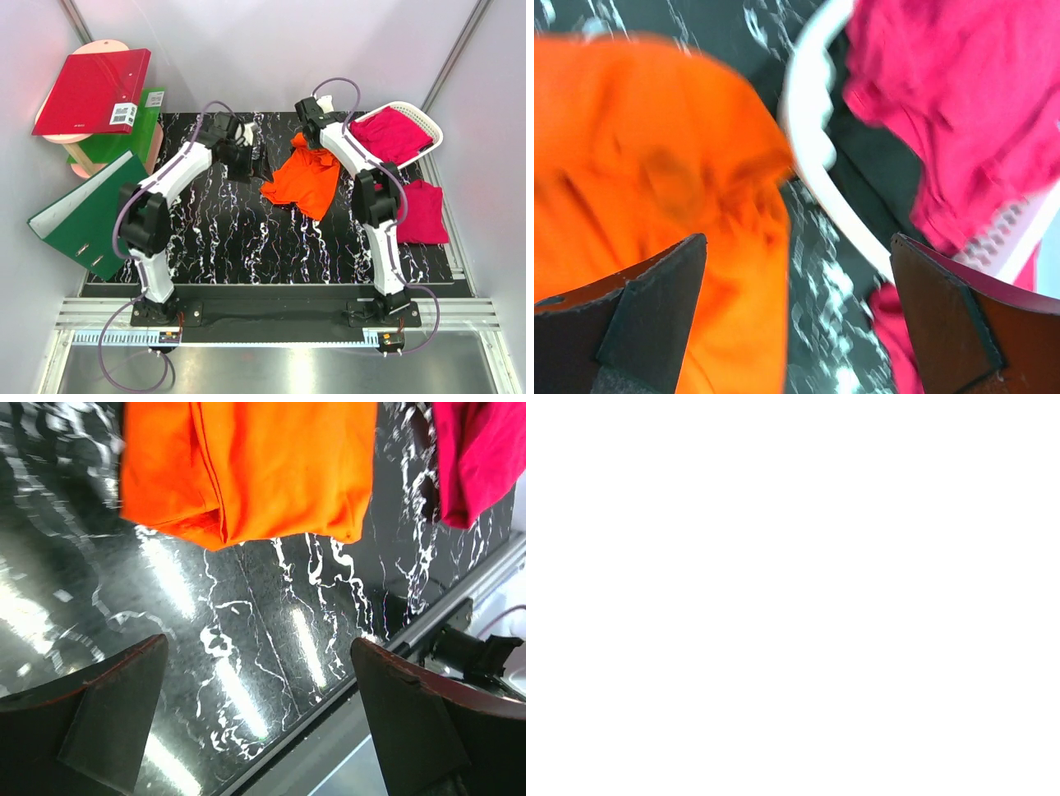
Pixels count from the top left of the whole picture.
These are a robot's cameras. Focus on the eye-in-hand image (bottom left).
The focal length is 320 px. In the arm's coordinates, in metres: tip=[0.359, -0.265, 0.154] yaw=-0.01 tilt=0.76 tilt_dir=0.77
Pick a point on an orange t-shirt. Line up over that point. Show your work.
Orange t-shirt: at (246, 468)
Spot straight below the gripper: (166, 575)
Offset right in the picture ≈ 0.059 m
Offset up in the picture ≈ 0.081 m
Picture right, in the arm's axes = (cos(yaw), sin(yaw)) = (cos(-0.01), sin(-0.01)) = (1.000, -0.010)
Picture up, in the arm's axes = (-sin(yaw), cos(yaw)) = (0.010, 1.000)
Move = offset right * picture right + offset up * picture up = 0.059 * (1.000, -0.010) + 0.081 * (0.010, 1.000) = (0.060, 0.080) m
New position = tip + move = (0.359, -0.265) + (0.060, 0.080) = (0.419, -0.185) m
Length of the move = sqrt(0.060^2 + 0.080^2) = 0.100 m
Lined up already (within 0.02 m)? 0.100 >= 0.02, so no
